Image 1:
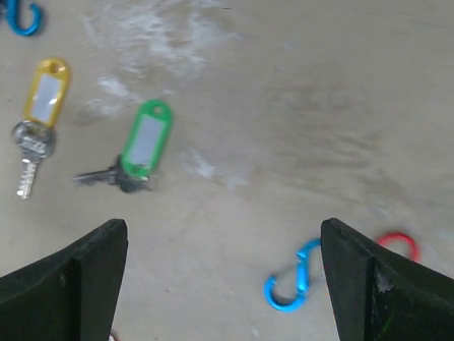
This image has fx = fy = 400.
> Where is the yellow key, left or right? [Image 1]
Left
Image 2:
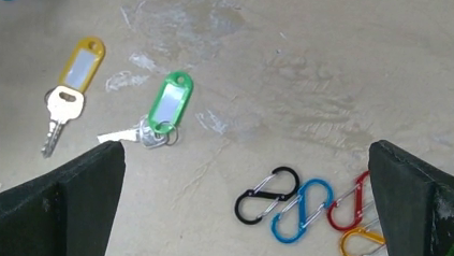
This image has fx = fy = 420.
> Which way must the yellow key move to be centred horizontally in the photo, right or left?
Right
